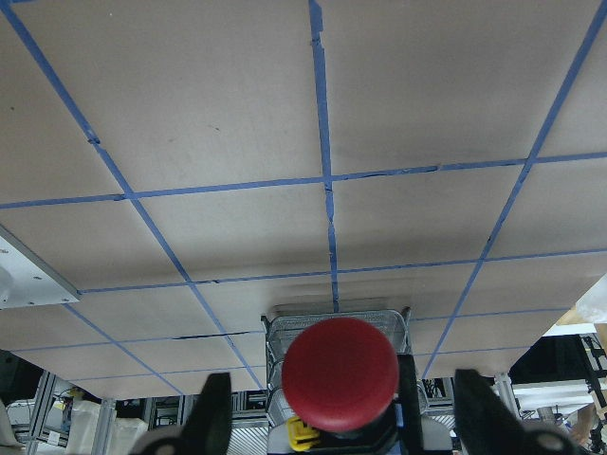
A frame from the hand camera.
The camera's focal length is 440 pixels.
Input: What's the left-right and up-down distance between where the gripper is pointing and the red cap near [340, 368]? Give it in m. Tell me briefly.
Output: Roughly 0.001m to the left and 0.014m up.
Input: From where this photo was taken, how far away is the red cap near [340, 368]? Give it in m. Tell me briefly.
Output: Somewhere near 0.142m.
